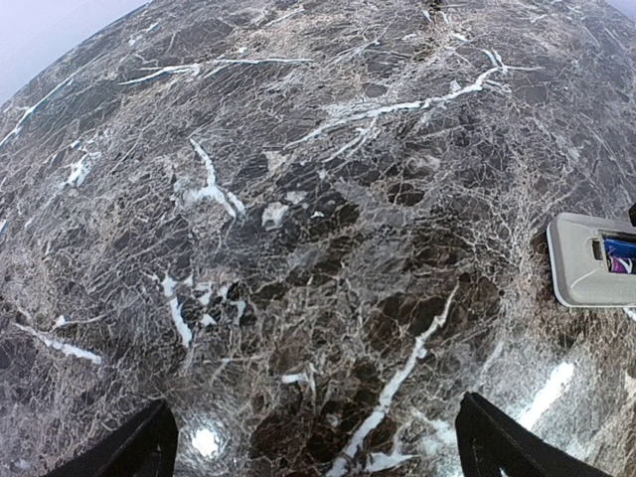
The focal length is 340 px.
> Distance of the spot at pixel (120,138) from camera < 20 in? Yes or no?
Yes.
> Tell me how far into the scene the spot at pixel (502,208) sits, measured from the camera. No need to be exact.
7 in from the camera.
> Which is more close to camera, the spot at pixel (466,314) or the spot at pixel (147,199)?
the spot at pixel (466,314)
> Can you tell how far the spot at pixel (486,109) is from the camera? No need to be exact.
The spot at pixel (486,109) sits about 8 in away.
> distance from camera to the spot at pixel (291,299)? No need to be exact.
6 in or so.
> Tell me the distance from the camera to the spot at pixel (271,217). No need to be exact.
I'd estimate 7 in.
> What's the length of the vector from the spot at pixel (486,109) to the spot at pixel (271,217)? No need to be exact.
Roughly 6 in in a straight line.
